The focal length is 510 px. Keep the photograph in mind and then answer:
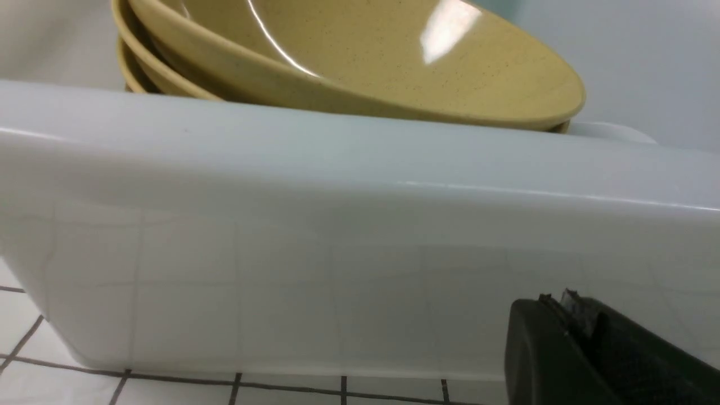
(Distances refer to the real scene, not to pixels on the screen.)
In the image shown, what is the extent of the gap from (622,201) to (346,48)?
246 millimetres

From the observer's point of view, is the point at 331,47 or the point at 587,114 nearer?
the point at 331,47

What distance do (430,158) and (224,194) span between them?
47mm

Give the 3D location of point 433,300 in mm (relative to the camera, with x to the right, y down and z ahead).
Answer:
(25, 32, 176)

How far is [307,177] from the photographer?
0.357ft

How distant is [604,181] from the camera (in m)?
0.121

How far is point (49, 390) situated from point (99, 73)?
0.460 feet

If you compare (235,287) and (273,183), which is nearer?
(273,183)

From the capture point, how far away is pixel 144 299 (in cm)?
17.8

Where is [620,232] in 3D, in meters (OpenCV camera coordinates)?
(0.061, 0.006, 0.121)

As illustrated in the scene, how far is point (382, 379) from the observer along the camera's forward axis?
0.783 ft

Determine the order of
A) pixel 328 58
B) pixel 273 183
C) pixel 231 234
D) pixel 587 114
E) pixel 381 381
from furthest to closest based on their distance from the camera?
pixel 587 114, pixel 328 58, pixel 381 381, pixel 231 234, pixel 273 183

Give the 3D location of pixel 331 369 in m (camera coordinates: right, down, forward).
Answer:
(-0.014, 0.071, 0.226)

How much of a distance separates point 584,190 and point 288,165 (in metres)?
0.068

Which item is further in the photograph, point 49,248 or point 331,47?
point 331,47

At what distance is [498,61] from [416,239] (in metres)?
0.212

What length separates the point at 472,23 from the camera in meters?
0.318

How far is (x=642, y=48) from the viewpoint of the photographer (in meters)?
0.381

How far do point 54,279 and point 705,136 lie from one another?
0.354 metres

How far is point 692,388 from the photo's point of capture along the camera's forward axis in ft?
0.265

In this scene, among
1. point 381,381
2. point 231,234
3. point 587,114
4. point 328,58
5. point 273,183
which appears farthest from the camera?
point 587,114

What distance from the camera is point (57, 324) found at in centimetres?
19.7

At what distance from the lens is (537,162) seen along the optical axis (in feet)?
0.399
